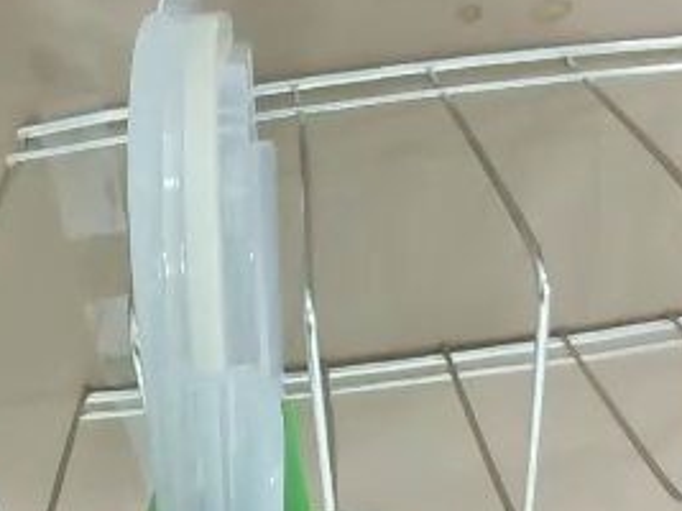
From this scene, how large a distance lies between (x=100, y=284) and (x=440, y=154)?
0.10m

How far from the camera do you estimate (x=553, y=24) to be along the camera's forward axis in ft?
0.79

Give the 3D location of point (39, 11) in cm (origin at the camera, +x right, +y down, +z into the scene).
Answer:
(-7.7, -6.3, 22.5)

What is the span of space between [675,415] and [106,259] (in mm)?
195

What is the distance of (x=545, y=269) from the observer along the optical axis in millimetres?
268

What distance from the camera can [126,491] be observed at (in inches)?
11.63

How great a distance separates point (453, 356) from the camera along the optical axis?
0.28 m

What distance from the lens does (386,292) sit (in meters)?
0.27

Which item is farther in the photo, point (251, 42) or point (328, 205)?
point (328, 205)

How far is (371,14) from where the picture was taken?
23.5 centimetres

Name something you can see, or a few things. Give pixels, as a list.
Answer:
- clear lid (200, 381)
- wire rack (540, 277)

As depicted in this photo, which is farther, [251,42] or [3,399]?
[3,399]

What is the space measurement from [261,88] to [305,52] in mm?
15

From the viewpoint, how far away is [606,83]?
0.25m

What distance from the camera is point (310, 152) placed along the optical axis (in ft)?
0.82

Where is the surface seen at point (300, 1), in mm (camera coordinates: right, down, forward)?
(-10, -65, 232)

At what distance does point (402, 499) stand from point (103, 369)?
0.362 feet
